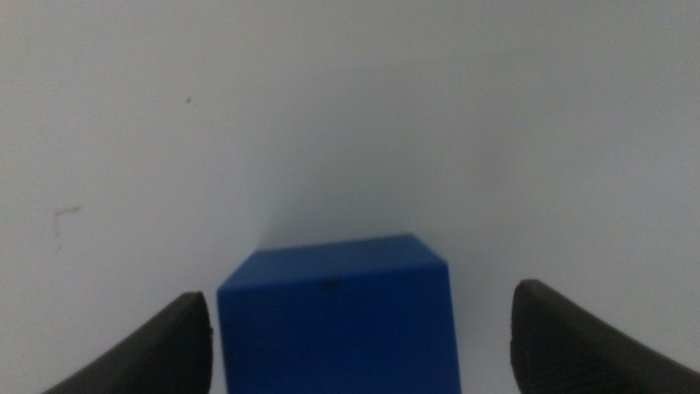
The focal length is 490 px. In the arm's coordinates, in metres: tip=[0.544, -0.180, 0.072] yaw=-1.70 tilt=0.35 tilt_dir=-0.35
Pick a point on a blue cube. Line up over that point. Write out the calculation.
Blue cube: at (336, 315)
Where the gripper would land: (365, 325)
Error right in the image ≈ -0.006 m
Error up in the image ≈ 0.002 m
Image right, in the arm's axes = (cos(yaw), sin(yaw)) = (cos(-1.70), sin(-1.70)) = (-0.129, -0.992)
Image up, in the arm's axes = (-sin(yaw), cos(yaw)) = (0.992, -0.129)
Move = error right * image right + error up * image up = -0.006 * (-0.129, -0.992) + 0.002 * (0.992, -0.129) = (0.003, 0.006) m
Goal = tip + move = (0.544, -0.180) + (0.003, 0.006) = (0.547, -0.174) m
Length of the move = sqrt(0.003^2 + 0.006^2) = 0.007 m
Lined up to begin with (within 0.02 m)? 0.007 < 0.02, so yes
